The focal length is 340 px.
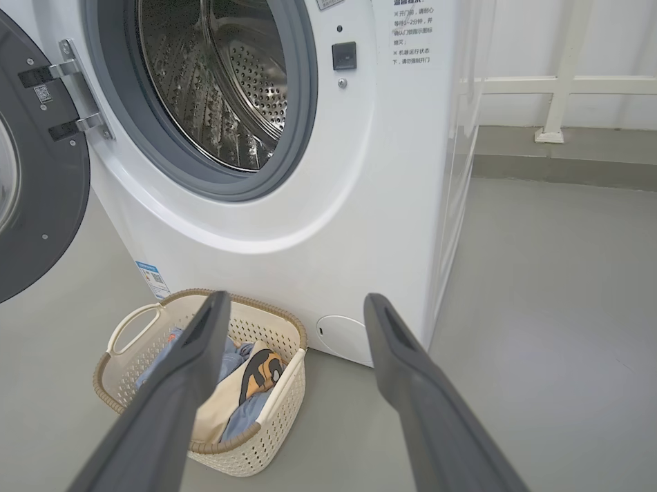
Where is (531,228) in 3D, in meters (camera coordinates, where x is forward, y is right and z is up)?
(0.868, 0.476, 0.040)

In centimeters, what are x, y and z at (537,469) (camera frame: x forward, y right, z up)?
(43.7, 26.6, -28.6)

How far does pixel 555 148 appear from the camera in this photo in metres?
1.058

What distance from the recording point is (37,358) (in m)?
0.644

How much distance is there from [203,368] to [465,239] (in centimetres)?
85.0

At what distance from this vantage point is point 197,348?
7.6 cm

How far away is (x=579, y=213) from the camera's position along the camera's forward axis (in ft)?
2.943

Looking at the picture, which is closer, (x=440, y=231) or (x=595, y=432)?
(x=440, y=231)

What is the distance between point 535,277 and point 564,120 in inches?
27.40

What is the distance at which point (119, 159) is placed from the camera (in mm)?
532

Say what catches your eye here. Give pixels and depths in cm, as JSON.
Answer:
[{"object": "metal hinge", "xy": [78, 88], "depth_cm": 46.3}]

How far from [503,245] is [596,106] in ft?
2.157

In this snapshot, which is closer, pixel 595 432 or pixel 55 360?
pixel 595 432

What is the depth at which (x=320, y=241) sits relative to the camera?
433 mm

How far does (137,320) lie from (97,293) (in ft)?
0.526

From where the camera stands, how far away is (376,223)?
1.271 ft

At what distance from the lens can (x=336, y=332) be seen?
1.736 feet
